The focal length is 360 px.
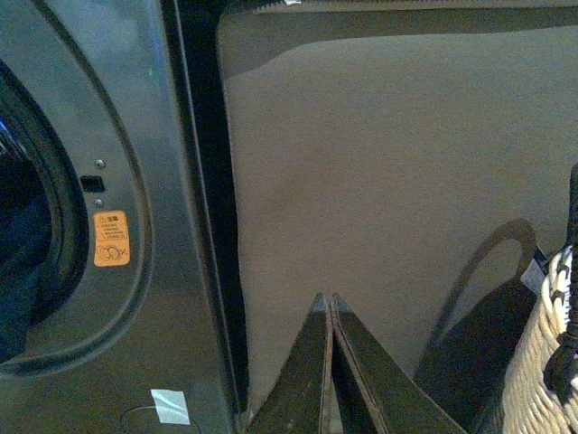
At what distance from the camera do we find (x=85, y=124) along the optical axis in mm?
284

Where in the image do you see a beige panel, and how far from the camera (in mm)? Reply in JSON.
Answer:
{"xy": [388, 181], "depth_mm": 315}

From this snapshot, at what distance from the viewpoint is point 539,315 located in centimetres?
24.3

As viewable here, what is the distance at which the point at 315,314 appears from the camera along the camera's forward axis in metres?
0.089

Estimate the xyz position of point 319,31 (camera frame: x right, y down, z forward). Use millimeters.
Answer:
(22, -138, 259)

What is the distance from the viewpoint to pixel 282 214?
0.340 metres

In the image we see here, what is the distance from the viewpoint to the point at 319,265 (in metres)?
0.369

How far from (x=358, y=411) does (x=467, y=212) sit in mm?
299

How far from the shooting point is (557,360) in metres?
0.198

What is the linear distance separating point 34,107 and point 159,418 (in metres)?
0.417

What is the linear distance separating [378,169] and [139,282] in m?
0.261

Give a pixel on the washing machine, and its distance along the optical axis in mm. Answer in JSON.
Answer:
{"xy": [136, 181], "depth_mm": 310}

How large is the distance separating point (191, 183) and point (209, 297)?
0.129m

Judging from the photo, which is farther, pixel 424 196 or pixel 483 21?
pixel 424 196

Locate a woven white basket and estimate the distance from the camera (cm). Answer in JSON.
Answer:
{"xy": [529, 384], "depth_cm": 24.1}

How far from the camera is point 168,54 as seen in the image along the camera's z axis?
10.08 inches

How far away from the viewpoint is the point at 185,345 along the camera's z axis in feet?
1.341

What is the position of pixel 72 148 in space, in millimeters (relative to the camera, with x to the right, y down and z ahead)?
(-181, -61, 297)

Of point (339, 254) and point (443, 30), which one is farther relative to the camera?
point (339, 254)

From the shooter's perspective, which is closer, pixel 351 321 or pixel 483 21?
pixel 351 321
